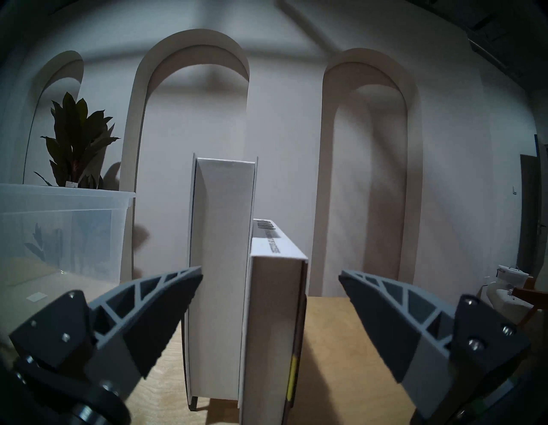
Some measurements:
Q1. Need the camera-distance difference: the spot at [282, 178] minus the tall book seen at [222, 267]. Report lengths in metres. No need to be exact. Digits only.
A1. 1.2

Q2. Where in the image do you see the smaller book, and how far from the camera (in metres)?
A2. [272, 326], 0.1 meters

